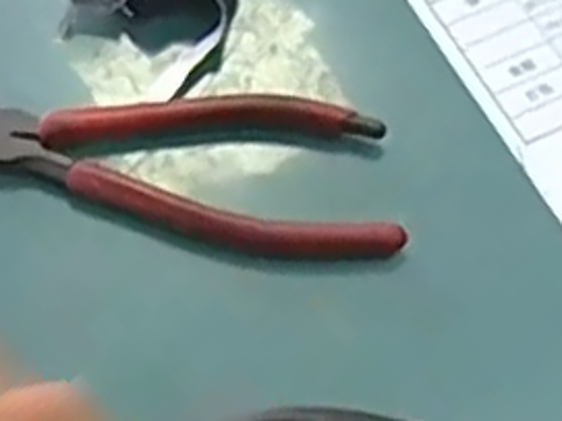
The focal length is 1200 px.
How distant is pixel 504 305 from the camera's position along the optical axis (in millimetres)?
380

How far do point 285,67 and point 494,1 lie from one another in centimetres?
7.8

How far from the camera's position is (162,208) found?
0.369 metres

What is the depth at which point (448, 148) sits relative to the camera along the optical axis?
0.394 m

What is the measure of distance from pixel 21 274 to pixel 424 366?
0.422ft

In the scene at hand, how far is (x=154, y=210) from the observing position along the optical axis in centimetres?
37.0

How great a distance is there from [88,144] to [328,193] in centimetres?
7.8

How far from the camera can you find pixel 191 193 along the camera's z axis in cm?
38.3

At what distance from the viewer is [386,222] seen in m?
0.373

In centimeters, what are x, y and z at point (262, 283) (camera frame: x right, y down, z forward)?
(-0.6, 2.3, 37.5)

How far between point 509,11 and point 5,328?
201 mm

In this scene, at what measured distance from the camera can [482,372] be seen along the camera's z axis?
0.376 m

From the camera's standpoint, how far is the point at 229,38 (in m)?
0.411

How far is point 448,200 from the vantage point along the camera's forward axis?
385 mm

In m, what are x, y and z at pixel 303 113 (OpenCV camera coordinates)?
(0.007, -0.031, 0.389)

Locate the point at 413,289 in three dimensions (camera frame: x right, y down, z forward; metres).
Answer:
(0.041, 0.025, 0.379)
